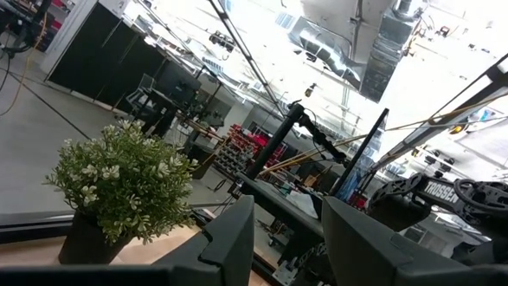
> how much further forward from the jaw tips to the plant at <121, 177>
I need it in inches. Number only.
8.8
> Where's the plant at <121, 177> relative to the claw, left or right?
left
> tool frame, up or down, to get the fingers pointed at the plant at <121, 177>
down
